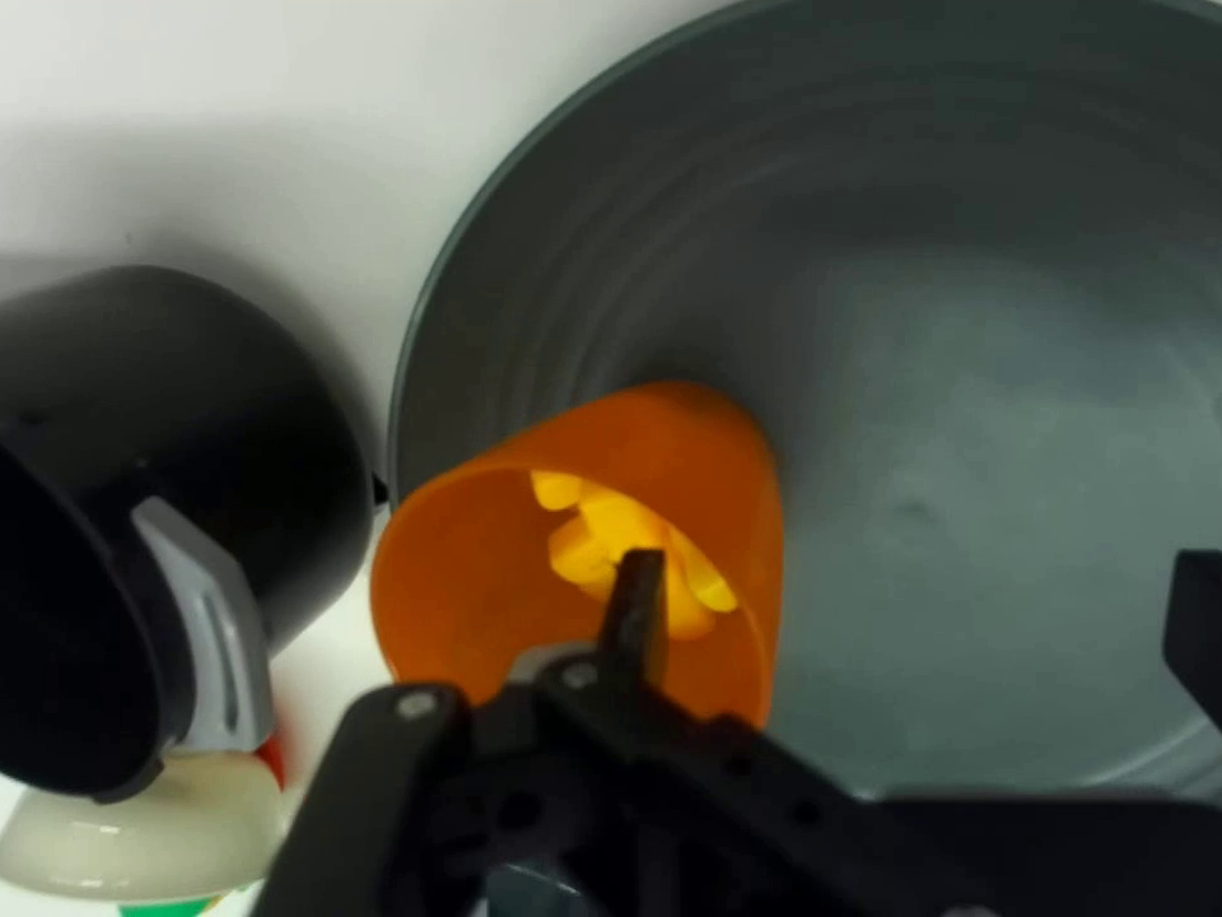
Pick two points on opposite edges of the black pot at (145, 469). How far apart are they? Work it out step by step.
Actual size ≈ 12.4 cm
Opposite edges: (143, 268), (143, 786)
Size in the image = 786 - 268 = 518 px
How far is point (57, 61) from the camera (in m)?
0.228
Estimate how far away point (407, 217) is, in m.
0.228
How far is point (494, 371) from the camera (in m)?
0.215
